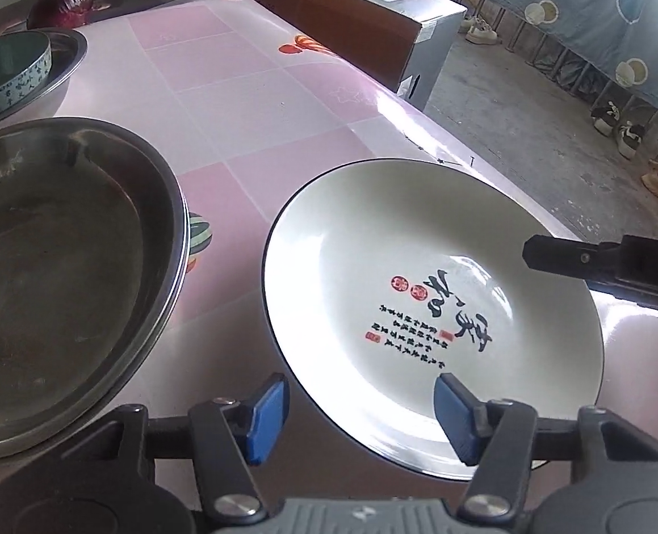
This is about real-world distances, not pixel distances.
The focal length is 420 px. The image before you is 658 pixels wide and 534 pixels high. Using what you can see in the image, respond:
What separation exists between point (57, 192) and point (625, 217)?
1664 mm

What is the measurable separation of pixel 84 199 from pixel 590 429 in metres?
0.244

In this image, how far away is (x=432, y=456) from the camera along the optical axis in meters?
0.146

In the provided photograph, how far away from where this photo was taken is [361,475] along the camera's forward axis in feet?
0.540

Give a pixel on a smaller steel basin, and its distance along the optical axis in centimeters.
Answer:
(70, 61), 24.1 centimeters

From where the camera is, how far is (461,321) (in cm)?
21.6

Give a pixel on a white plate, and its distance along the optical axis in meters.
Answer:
(432, 293), 0.224 meters

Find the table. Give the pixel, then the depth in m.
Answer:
(257, 84), 0.332 m

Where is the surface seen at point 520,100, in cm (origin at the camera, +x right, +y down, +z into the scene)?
(83.5, -75.0, 164.1)

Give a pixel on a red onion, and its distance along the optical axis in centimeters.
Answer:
[60, 1], 38.8 centimeters

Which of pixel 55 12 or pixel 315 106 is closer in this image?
pixel 315 106

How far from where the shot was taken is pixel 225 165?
264 millimetres

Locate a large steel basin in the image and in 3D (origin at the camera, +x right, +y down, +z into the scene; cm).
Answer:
[29, 282], at (-15.7, 0.6, 18.1)

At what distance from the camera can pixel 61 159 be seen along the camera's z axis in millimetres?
200

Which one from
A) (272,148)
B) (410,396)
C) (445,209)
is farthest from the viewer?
(272,148)

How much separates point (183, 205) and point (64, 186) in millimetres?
86

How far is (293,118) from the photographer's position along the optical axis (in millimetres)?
308

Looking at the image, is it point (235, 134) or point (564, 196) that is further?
point (564, 196)

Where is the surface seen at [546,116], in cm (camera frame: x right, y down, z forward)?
(95.3, -68.6, 162.5)

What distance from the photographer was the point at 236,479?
67 mm

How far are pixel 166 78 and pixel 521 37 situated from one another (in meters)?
2.376

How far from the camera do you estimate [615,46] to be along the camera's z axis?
60.75 inches
